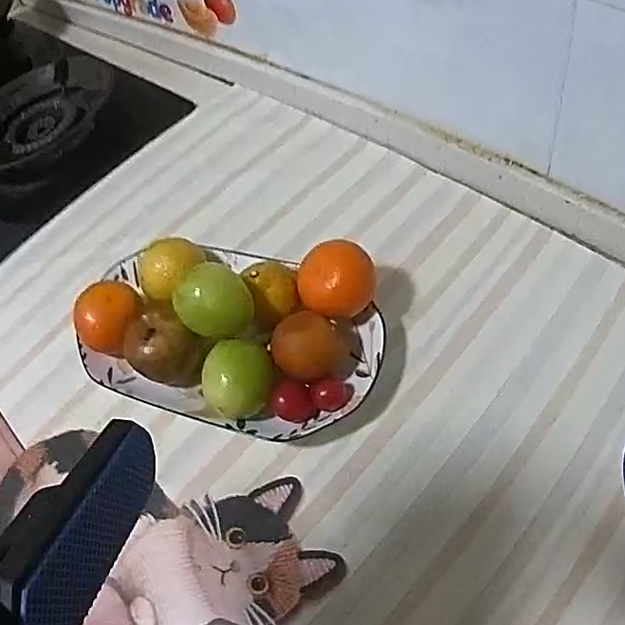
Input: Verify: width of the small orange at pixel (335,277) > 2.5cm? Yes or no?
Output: yes
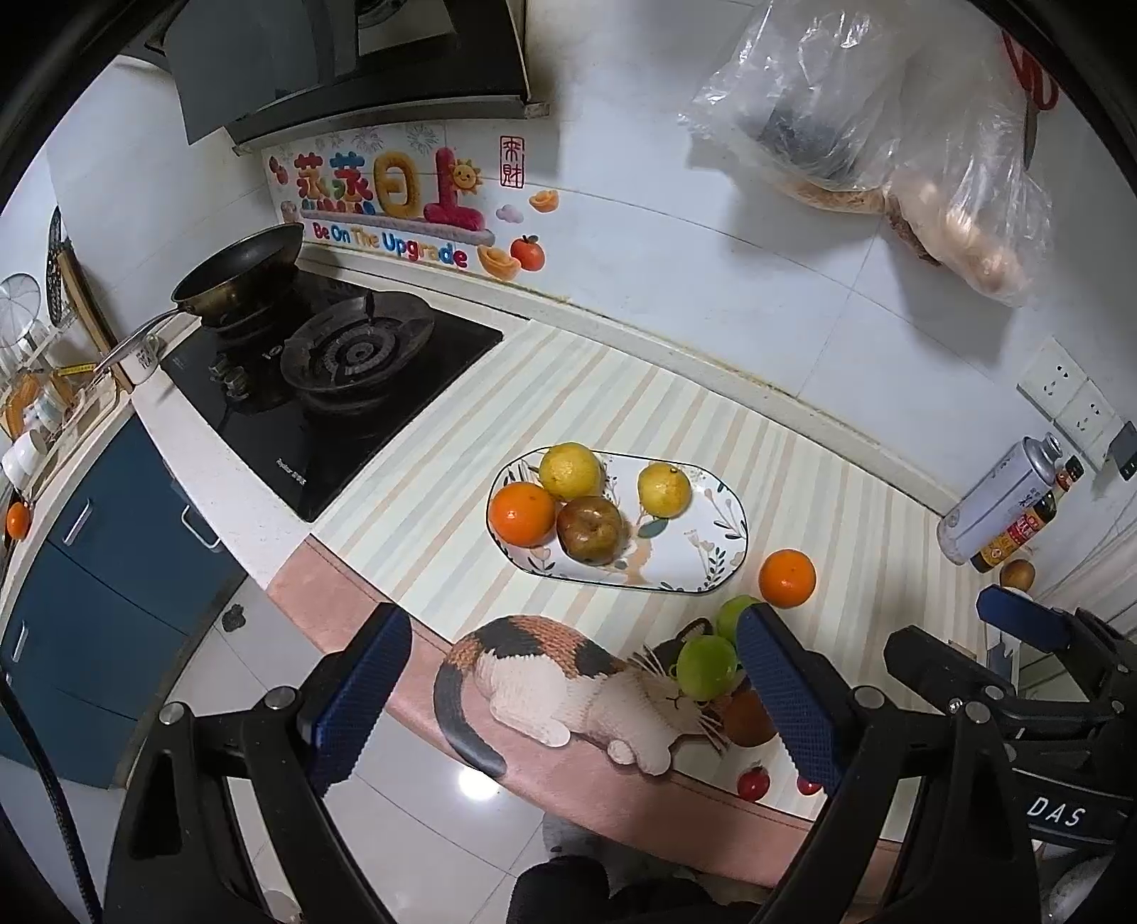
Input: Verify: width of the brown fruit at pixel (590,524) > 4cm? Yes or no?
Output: yes
